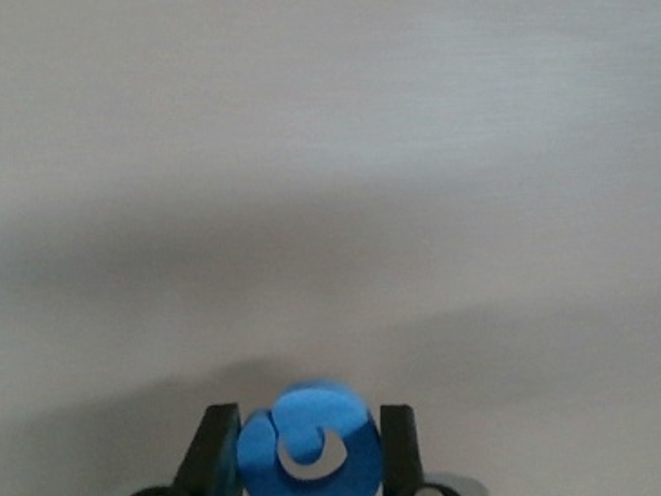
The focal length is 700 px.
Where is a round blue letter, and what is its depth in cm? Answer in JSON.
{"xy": [308, 457], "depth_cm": 14.7}
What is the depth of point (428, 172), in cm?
20.2
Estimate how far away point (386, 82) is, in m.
0.201
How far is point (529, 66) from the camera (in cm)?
20.1
